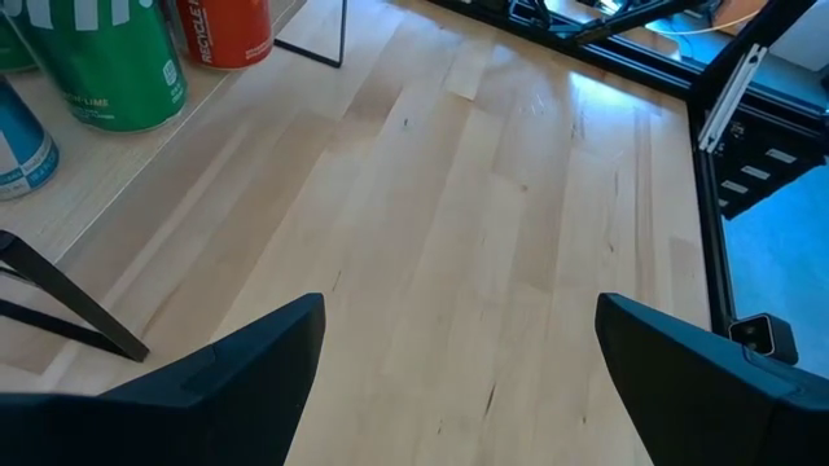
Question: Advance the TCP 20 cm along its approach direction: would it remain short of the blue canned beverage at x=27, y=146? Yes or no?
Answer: No

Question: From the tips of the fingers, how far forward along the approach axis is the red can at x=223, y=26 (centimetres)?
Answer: Roughly 19.2 cm ahead of the tips.

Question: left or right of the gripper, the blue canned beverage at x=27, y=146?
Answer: Left for the blue canned beverage at x=27, y=146.

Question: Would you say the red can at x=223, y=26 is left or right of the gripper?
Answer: I'd say left.

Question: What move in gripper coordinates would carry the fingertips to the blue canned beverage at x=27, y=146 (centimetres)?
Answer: Go 20.8 cm to the left, 2.7 cm up and 11.5 cm forward.

